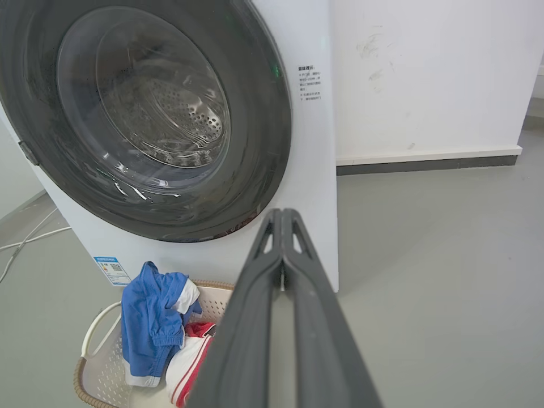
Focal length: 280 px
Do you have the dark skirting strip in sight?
Yes
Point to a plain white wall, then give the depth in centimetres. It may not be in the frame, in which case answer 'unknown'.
column 426, row 79, 89.0 centimetres
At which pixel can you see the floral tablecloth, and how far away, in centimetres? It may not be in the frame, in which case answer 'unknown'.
unknown
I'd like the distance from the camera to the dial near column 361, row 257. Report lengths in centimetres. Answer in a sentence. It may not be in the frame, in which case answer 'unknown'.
unknown
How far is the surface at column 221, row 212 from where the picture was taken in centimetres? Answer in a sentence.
It's roughly 50.1 centimetres from the lens.
